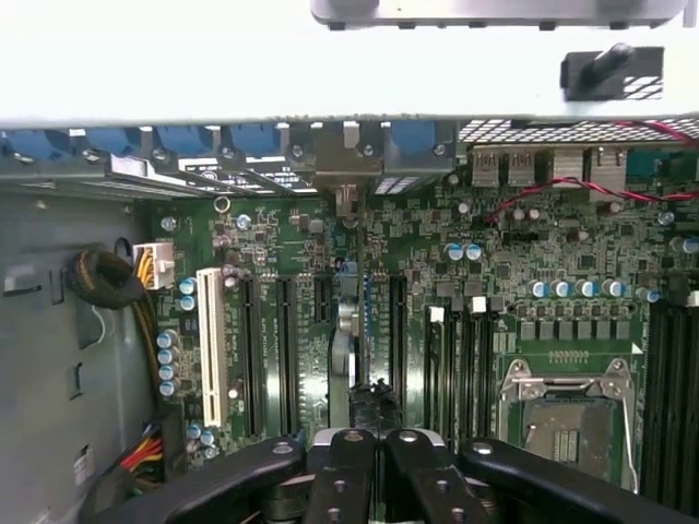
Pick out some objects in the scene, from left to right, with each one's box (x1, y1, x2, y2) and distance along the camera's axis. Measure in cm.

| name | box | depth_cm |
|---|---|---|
| black cable bundle | [66, 248, 145, 310] | 18.0 |
| white power connector | [133, 242, 175, 290] | 22.2 |
| green motherboard | [151, 171, 699, 490] | 23.4 |
| blue capacitor | [156, 330, 178, 349] | 23.5 |
| blue capacitor | [159, 381, 176, 397] | 23.6 |
| blue capacitor | [179, 277, 197, 295] | 23.2 |
| blue capacitor | [180, 295, 197, 311] | 23.3 |
| blue capacitor | [186, 424, 202, 440] | 24.0 |
| white expansion slot | [197, 269, 228, 427] | 23.2 |
| black expansion slot | [239, 278, 264, 436] | 24.0 |
| black memory slot | [276, 277, 299, 434] | 24.0 |
| black expansion slot | [313, 275, 333, 323] | 23.5 |
| black memory slot | [389, 276, 407, 409] | 23.4 |
| black memory slot | [440, 312, 461, 452] | 24.1 |
| black memory slot | [459, 311, 477, 440] | 24.0 |
| black memory slot | [476, 313, 495, 437] | 23.2 |
| black memory slot | [641, 301, 670, 501] | 24.0 |
| black memory slot | [661, 309, 687, 508] | 23.7 |

